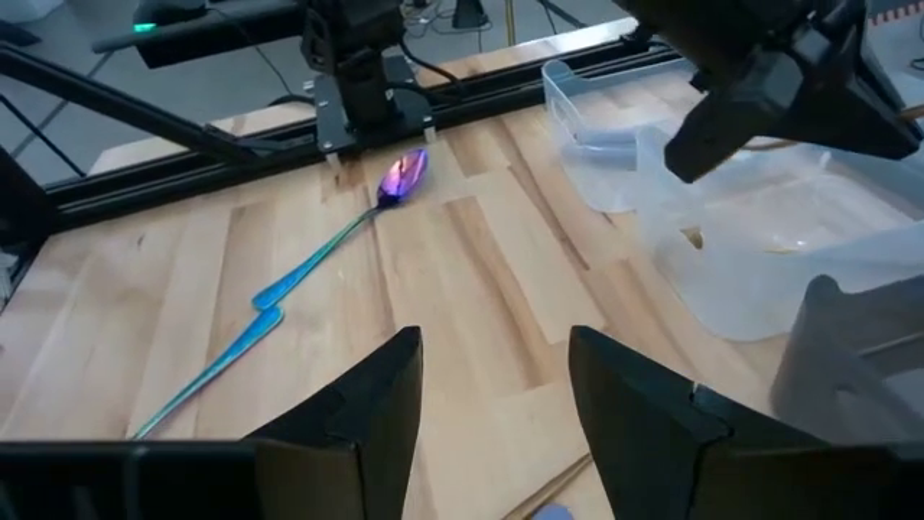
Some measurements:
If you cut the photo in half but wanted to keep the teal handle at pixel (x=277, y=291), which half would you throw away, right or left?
Right
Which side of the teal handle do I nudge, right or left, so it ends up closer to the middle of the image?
Left
